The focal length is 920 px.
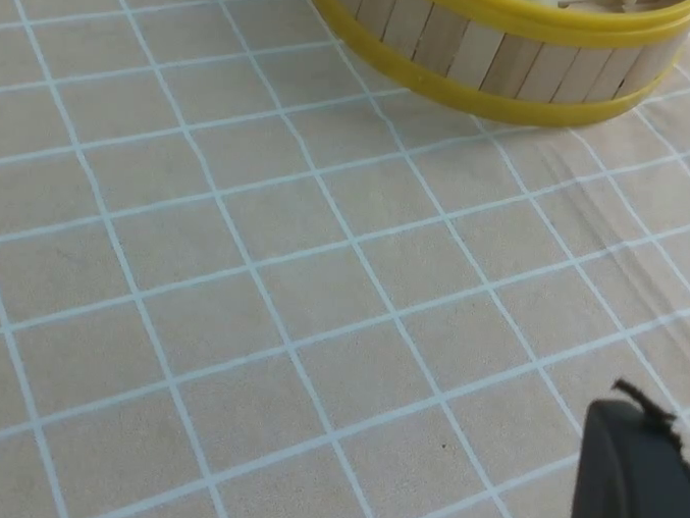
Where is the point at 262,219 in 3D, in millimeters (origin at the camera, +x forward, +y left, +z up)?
(396, 36, 17)

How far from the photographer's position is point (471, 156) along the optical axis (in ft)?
1.489

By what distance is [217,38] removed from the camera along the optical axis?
456mm

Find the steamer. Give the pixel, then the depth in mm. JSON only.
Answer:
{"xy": [507, 16], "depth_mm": 425}

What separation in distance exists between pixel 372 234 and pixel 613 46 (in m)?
0.150

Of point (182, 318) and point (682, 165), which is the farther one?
point (682, 165)

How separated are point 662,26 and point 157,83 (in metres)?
0.244

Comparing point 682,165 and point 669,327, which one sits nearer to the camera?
point 669,327

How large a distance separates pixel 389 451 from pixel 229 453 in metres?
0.061

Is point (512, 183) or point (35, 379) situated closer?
point (35, 379)

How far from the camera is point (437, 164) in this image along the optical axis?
0.445 metres

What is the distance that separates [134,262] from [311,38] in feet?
0.566

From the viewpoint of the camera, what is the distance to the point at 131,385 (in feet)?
1.099

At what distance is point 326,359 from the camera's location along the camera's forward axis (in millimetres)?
364

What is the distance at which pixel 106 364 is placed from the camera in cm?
33.7

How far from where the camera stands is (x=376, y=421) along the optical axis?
1.162 ft

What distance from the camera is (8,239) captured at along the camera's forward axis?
357 mm

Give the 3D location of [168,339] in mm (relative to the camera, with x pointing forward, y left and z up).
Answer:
(350, 67, -31)
